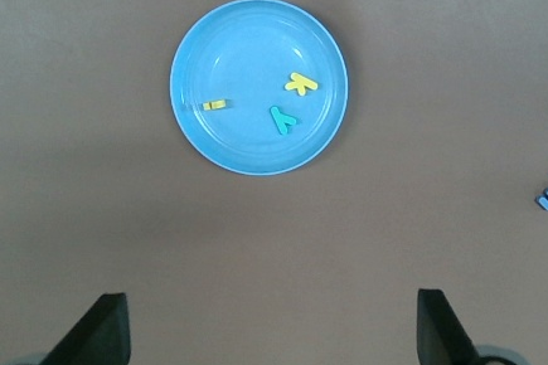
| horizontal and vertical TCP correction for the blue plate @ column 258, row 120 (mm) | 45 left, 22 up |
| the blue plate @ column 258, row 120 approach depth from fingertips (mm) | 404 |
